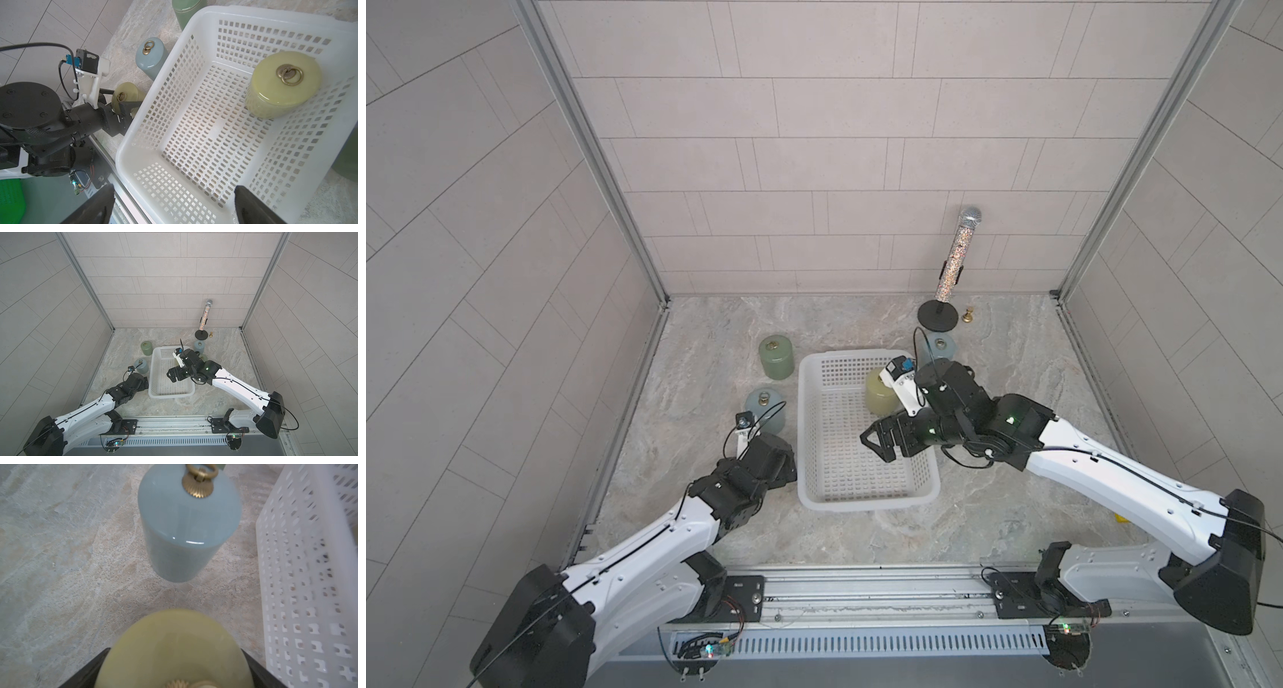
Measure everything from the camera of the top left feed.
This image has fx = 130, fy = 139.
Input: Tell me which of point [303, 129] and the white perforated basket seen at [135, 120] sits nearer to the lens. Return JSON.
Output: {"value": "point [303, 129]"}
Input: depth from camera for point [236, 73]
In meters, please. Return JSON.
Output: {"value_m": 0.294}
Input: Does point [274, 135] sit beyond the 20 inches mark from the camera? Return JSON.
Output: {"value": false}
